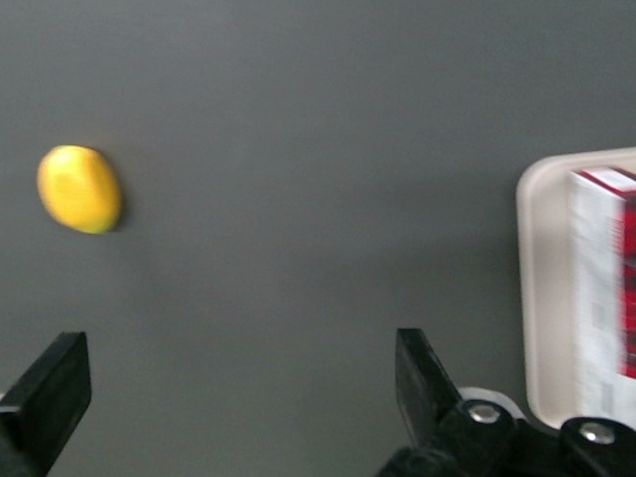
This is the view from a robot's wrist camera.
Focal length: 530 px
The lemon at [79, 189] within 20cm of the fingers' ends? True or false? False.
